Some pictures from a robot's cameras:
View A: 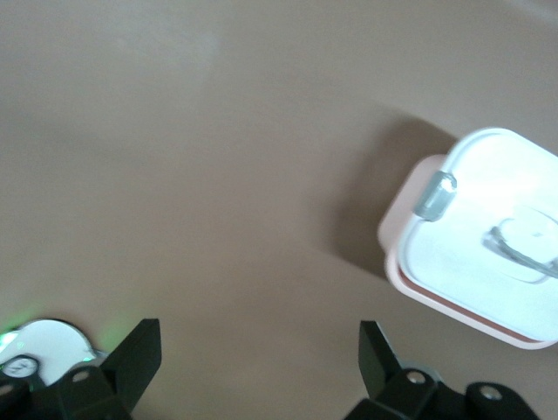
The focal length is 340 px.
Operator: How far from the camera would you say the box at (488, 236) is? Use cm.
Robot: Approx. 46.1 centimeters
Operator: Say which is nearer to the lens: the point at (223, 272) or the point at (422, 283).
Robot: The point at (422, 283)
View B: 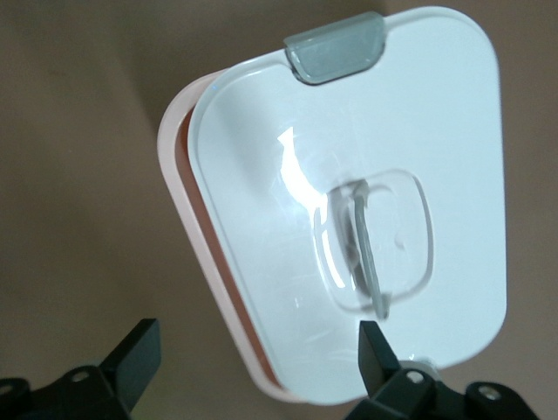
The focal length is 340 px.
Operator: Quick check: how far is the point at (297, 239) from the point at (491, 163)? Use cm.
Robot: Approx. 17.1 centimeters
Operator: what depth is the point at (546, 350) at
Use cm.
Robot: Approx. 52.5 centimeters
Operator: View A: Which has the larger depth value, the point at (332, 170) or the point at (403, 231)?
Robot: The point at (332, 170)
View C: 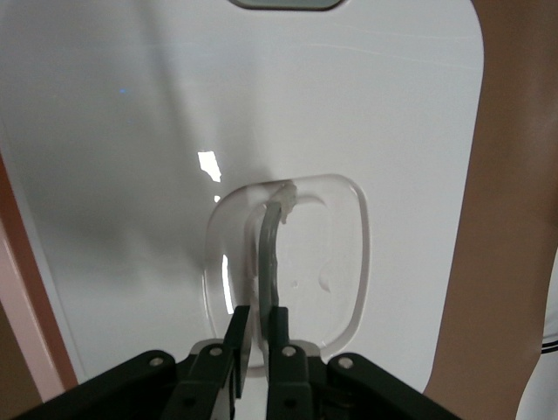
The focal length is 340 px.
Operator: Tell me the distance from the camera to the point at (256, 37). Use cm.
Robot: Approx. 15.5 centimeters
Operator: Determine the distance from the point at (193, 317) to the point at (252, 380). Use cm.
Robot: Approx. 7.1 centimeters
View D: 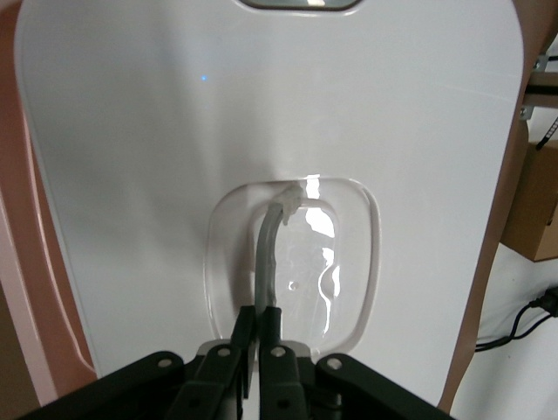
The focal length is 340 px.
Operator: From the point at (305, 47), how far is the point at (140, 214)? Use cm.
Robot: Approx. 12.6 centimeters
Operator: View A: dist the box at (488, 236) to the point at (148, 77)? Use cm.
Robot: Approx. 54.9 centimeters
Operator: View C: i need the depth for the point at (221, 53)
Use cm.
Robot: Approx. 15.3 centimeters
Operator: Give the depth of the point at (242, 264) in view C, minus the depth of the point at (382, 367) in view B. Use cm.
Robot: 7.0 centimeters
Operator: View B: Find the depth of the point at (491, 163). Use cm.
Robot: Approx. 27.4 centimeters
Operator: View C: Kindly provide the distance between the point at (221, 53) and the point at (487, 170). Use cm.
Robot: Approx. 35.5 centimeters
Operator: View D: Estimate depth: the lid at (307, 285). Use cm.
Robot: Approx. 23.0 centimeters
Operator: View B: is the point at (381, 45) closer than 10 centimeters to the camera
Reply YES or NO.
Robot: NO
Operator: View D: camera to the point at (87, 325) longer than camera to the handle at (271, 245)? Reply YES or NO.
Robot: YES
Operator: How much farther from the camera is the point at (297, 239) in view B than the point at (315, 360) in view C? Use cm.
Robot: 15.1 centimeters
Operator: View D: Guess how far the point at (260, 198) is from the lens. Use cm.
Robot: Approx. 19.8 centimeters
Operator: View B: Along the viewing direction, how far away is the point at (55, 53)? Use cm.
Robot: Approx. 32.3 centimeters
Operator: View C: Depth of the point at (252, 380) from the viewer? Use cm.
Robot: Approx. 22.6 centimeters
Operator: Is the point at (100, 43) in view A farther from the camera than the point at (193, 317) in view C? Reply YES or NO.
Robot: YES
